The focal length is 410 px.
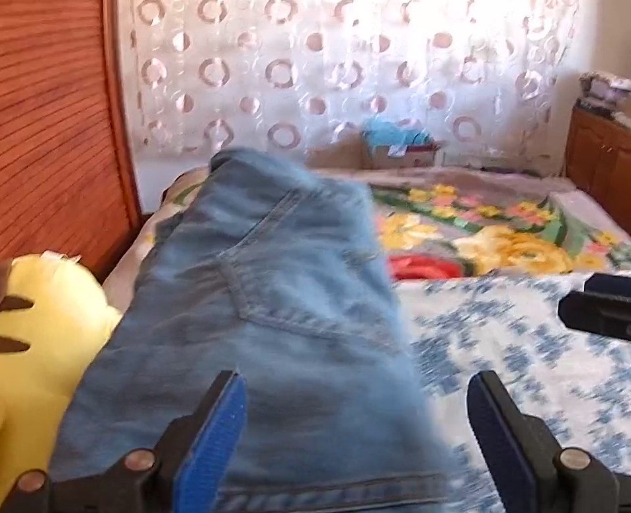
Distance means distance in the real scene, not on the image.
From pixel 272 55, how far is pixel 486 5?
1077 mm

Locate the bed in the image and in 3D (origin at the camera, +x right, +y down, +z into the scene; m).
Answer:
[563, 402], at (0.188, 0.112, 0.256)

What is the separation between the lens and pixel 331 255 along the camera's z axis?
0.809ft

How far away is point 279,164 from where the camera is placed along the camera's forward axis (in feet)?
1.030

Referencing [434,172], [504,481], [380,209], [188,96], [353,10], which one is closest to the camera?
[504,481]

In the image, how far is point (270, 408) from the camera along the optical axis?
0.507ft

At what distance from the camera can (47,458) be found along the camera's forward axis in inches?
14.26

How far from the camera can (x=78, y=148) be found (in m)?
0.830

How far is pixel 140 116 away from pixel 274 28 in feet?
2.650

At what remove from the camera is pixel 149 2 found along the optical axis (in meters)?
1.587

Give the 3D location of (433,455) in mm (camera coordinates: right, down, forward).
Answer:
(45, 78, 141)

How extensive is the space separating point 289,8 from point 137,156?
3.557ft

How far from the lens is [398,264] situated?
91.6cm

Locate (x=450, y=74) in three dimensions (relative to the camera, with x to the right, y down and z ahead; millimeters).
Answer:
(652, -918, 1812)

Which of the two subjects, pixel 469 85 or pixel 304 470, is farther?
pixel 469 85

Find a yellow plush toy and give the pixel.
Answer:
(7, 363)

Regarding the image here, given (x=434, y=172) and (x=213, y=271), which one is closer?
(x=213, y=271)

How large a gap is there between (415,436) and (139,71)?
2.129 meters

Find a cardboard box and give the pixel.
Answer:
[397,154]

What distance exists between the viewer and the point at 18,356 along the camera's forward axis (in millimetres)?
412
